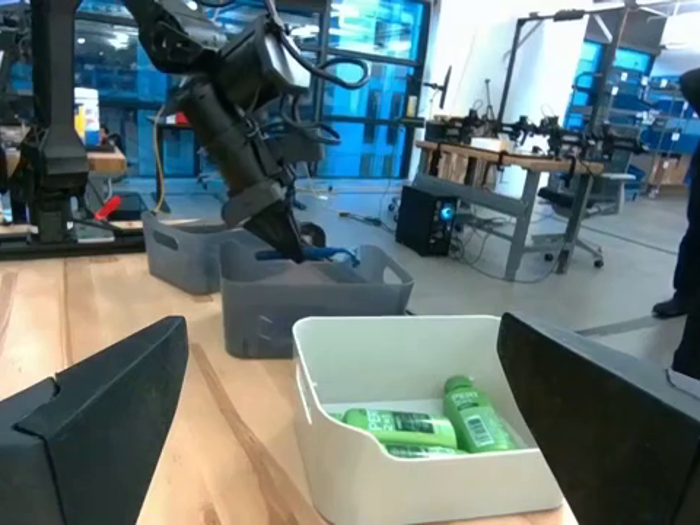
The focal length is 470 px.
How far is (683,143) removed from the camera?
477.5 centimetres

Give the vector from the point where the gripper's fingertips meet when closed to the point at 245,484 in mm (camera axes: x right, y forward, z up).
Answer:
(-71, 200, -129)

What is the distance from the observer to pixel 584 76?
14.225 ft

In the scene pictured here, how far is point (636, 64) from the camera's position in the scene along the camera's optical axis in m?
4.561

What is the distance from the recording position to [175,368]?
96 mm

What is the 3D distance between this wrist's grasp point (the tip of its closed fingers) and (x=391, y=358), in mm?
303

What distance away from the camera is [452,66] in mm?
4233

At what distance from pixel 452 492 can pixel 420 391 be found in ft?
0.446

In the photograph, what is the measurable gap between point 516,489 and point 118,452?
0.298m

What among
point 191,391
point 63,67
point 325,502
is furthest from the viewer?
point 63,67

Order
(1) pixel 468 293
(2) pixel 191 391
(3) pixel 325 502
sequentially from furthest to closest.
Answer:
(1) pixel 468 293
(2) pixel 191 391
(3) pixel 325 502

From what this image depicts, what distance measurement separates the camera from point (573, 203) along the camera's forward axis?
318.3cm

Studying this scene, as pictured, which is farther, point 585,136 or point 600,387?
point 585,136

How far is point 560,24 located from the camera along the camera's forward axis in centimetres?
410.5

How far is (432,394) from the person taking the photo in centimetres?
42.8

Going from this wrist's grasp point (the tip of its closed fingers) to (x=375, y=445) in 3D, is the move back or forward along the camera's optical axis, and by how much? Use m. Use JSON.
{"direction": "forward", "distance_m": 0.146}

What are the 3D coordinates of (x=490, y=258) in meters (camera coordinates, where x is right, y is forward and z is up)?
(0.980, 3.431, 0.025)

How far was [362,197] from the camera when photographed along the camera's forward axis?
179.13 inches

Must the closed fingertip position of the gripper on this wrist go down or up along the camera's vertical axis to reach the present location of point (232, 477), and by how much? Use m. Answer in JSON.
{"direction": "down", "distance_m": 0.127}

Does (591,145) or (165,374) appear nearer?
(165,374)

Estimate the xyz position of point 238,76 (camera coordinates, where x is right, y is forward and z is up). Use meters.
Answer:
(-0.103, 0.430, 0.172)

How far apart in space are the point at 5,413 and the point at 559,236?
372.4 centimetres

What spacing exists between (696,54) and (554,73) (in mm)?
1410

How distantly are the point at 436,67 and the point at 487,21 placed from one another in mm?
543

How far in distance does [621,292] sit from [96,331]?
326.8 centimetres

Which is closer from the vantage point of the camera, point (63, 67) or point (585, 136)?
point (63, 67)

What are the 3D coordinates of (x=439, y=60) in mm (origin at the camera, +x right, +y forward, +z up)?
(778, 4234, 1773)
